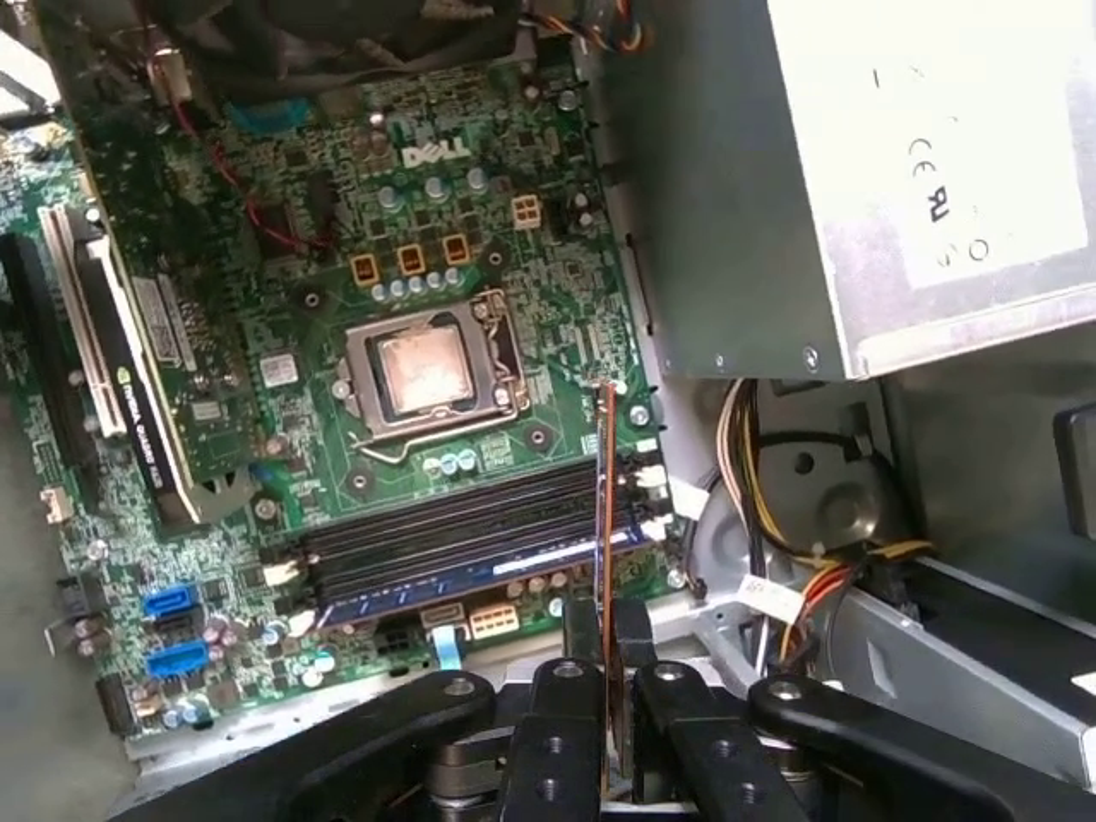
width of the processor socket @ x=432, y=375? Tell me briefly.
Edge to edge, the processor socket @ x=432, y=375 spans 50 mm.
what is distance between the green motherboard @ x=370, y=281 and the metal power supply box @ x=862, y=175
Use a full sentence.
The metal power supply box @ x=862, y=175 lies at a distance from the green motherboard @ x=370, y=281 of about 183 mm.
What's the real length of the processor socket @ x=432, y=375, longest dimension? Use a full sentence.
The estimate for the length of the processor socket @ x=432, y=375 is 72 mm.
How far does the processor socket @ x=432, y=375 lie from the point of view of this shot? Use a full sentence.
Along the camera's viewing axis, the processor socket @ x=432, y=375 is 270 mm out.
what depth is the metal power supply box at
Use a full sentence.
From the lens, the metal power supply box is about 142 mm away.
